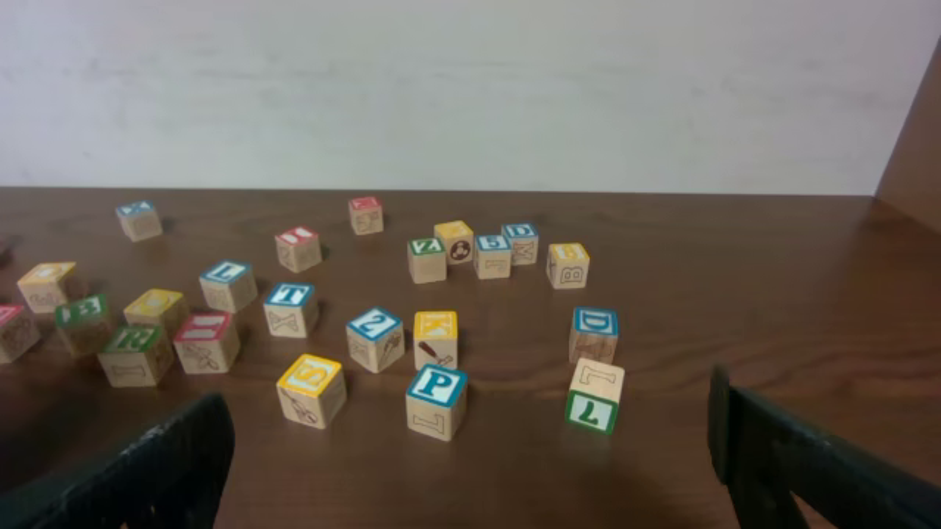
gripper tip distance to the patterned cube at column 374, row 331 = 0.25 metres.
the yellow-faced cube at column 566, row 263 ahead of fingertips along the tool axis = 0.32 metres.
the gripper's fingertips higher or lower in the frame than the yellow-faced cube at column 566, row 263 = Lower.
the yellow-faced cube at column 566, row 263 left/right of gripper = Right.
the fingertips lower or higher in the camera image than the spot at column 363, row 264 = Lower.
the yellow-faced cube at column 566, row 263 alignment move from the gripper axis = Right: 0.09 metres, down: 0.11 metres.
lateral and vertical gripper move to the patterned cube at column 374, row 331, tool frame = Left: 0.07 metres, down: 0.11 metres.
